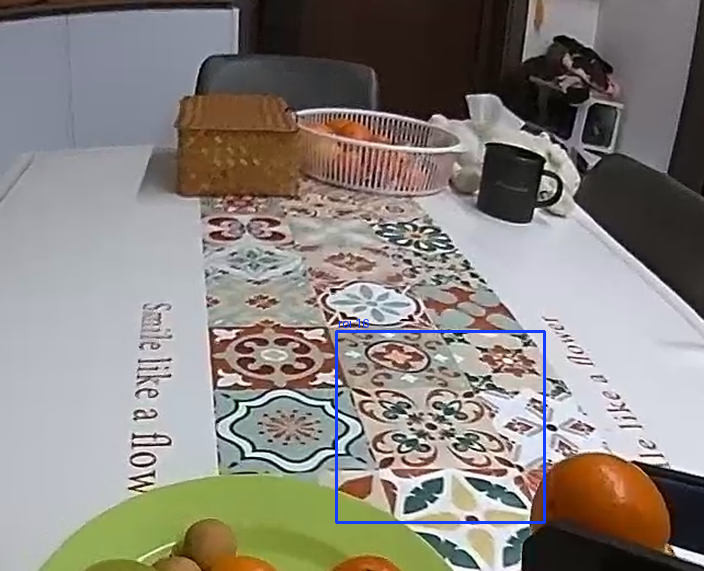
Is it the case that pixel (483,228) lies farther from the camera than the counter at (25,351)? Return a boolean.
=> true
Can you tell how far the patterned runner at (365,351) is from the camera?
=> roughly 21.5 inches
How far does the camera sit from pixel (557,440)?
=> roughly 18.7 inches
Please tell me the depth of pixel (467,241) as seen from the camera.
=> roughly 32.4 inches
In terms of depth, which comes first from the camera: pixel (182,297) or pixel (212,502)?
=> pixel (212,502)
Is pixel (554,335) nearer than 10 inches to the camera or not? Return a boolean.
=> false
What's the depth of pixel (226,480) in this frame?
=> roughly 14.0 inches
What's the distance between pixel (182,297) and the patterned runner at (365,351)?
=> roughly 6.9 inches
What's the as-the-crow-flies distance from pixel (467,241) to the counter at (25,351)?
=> roughly 20.8 inches
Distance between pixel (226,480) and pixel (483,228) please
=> roughly 24.1 inches
